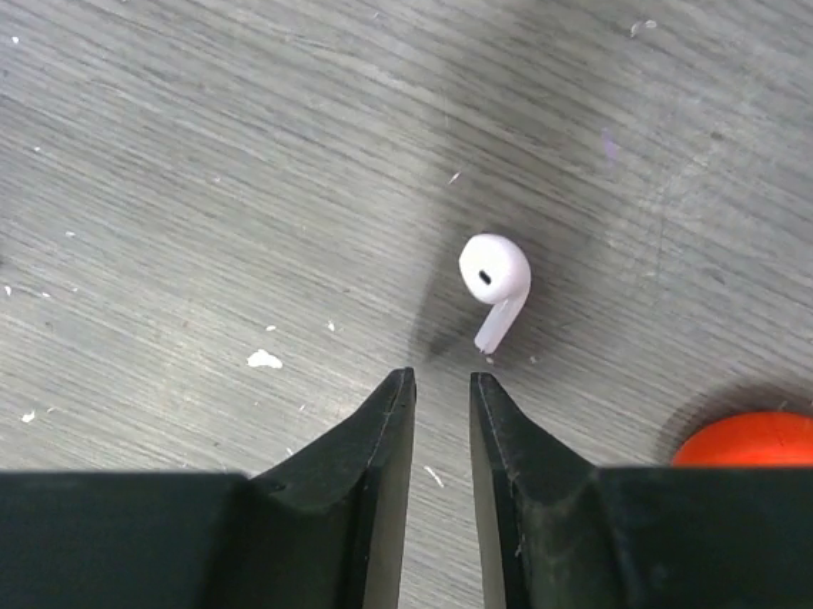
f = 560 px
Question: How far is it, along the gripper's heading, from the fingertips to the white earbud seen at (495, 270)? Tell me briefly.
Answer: I'd say 0.9 centimeters.

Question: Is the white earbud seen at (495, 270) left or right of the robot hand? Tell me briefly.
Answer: Right, no doubt.

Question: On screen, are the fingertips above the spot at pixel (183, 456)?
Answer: Yes.

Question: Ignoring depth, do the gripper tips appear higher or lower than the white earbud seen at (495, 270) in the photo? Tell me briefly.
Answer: In the photo, the gripper tips appear lower than the white earbud seen at (495, 270).

